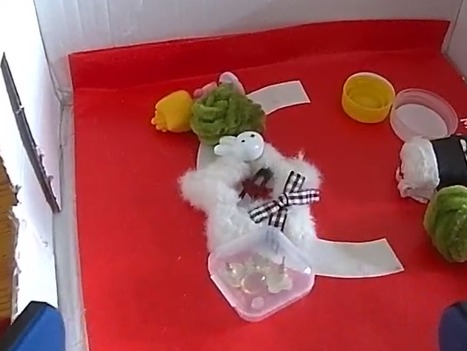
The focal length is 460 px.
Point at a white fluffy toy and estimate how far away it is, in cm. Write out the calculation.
Location: (222, 187)
Edges: (181, 193), (318, 188)
Span in pixels = √((318 − 181)² + (193 − 188)²) = 137 px
True span ≈ 6.1 cm
Depth = focal length × true span / span in pixels = 460 × 6.1 / 137 = 20.5 cm
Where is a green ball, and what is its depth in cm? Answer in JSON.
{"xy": [457, 224], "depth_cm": 18.3}
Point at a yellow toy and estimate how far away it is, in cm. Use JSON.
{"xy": [173, 110], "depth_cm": 22.8}
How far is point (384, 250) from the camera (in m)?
0.197
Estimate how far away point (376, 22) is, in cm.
28.2
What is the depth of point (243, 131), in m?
0.221
